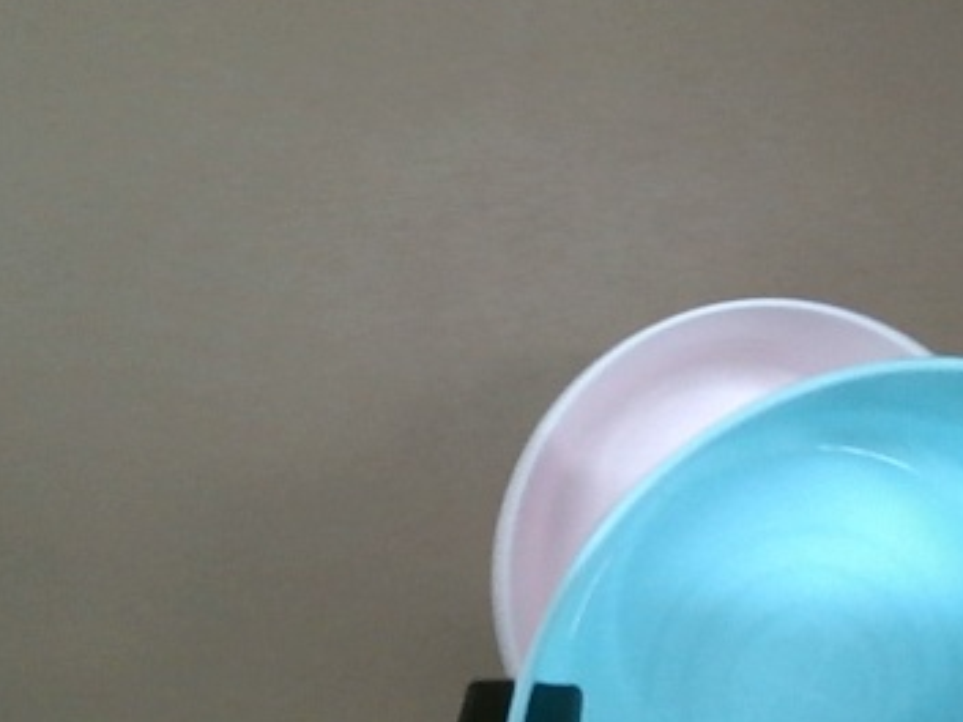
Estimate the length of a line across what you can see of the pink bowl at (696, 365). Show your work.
Real size: about 10.7 cm
Edges: (493, 566), (827, 304)
Apparent size = sqrt((827 - 493)^2 + (566 - 304)^2) = 424 px
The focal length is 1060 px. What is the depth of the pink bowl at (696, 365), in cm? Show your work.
Distance from the camera = focal length * real size / apparent size = 1060 * 10.7 / 424 = 26.8 cm
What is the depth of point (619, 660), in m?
0.176
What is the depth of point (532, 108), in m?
0.304
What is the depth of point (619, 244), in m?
0.299
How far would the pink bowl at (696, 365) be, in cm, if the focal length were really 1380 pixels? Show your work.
Distance from the camera = focal length * real size / apparent size = 1380 * 10.7 / 424 = 34.8 cm
